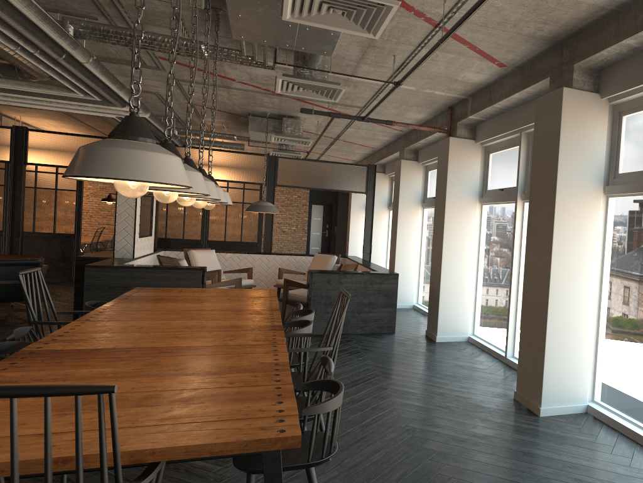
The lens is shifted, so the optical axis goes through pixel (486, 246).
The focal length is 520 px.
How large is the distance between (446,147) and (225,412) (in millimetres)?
5419

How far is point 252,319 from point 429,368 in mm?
2362

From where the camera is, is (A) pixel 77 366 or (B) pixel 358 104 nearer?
(A) pixel 77 366

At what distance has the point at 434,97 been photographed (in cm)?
649

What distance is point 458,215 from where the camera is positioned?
6.86m

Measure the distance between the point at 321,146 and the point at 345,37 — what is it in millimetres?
7098

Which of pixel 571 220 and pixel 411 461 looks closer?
pixel 411 461

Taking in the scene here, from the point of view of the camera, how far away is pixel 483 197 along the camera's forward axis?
7.02m

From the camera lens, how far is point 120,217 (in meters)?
6.89

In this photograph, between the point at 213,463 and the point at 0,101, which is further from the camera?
the point at 0,101

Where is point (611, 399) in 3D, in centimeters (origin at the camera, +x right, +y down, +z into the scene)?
(103, 125, 429)

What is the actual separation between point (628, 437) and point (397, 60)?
13.1 feet

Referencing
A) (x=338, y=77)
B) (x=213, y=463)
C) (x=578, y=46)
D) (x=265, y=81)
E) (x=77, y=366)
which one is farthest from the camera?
(x=265, y=81)

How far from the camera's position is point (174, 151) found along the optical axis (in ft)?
7.70

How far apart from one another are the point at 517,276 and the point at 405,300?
4078 millimetres

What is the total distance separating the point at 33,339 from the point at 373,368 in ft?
9.02

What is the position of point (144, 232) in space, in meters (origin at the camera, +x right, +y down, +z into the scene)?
(-4.93, -0.21, 7.50)

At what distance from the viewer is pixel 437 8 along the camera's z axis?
12.7 ft

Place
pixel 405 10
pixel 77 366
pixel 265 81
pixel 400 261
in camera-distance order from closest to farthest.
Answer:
pixel 77 366 → pixel 405 10 → pixel 265 81 → pixel 400 261

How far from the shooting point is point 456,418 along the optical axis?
13.4 feet

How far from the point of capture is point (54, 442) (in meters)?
1.50

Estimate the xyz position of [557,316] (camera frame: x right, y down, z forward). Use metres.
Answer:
(0.58, 0.57, 4.28)

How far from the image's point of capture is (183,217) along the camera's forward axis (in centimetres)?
1071
